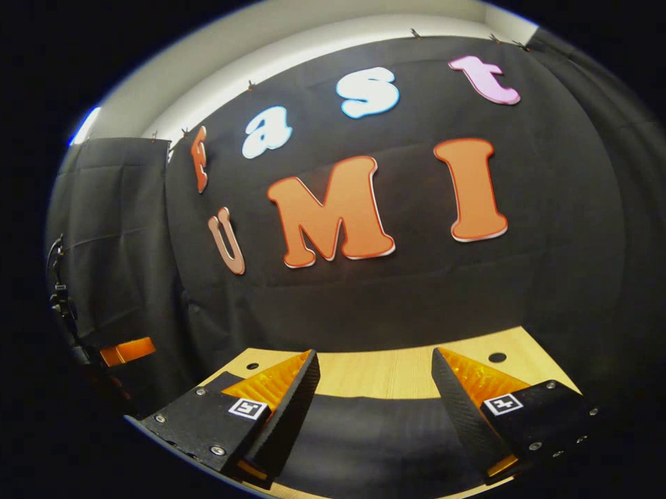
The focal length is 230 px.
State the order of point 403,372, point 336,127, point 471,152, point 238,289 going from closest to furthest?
point 471,152 → point 403,372 → point 336,127 → point 238,289

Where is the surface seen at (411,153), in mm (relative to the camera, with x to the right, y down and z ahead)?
(200, -295, 515)

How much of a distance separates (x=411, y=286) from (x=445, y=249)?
15.2 cm

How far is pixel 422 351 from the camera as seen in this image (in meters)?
0.60

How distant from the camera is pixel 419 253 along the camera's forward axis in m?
0.56

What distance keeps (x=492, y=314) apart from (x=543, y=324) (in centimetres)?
24.4

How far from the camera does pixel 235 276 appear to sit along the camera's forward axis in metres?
0.85

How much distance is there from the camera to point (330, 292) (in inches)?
26.37

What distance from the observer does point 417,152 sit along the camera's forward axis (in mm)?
508

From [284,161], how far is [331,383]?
78.6 centimetres

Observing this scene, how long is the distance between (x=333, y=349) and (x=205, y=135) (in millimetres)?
1188

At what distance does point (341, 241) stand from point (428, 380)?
49.6 centimetres

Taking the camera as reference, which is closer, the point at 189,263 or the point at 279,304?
the point at 279,304

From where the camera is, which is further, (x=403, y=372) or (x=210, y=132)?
(x=210, y=132)

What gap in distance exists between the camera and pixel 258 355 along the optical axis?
0.83 meters

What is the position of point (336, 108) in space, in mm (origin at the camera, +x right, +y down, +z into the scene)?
(-10, -505, 571)

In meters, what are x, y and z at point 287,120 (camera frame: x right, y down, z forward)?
(-0.178, -0.503, 0.643)

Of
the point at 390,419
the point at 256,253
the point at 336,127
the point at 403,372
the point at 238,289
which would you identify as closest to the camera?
the point at 390,419

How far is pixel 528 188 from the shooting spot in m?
0.41

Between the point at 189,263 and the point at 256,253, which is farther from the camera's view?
the point at 189,263

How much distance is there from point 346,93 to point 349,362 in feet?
3.29

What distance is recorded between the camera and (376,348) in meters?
0.67

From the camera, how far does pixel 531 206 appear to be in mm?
421
